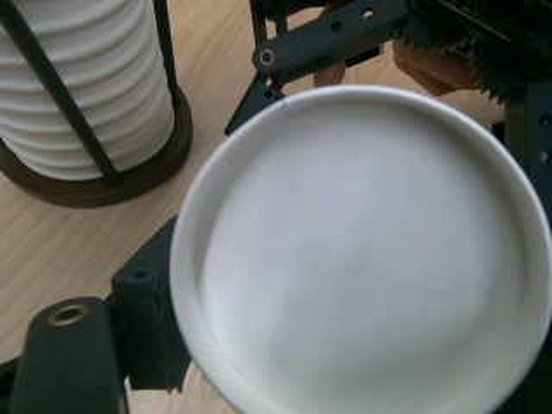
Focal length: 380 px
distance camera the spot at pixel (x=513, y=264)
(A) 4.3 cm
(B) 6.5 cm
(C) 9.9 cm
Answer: B
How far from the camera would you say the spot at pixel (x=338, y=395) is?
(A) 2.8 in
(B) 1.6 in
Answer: A
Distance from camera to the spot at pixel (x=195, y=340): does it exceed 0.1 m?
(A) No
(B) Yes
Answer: A
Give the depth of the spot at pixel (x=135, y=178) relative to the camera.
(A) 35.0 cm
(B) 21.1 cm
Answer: B
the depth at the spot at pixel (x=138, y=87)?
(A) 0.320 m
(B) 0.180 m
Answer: B
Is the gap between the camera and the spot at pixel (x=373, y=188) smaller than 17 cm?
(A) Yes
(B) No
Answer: A
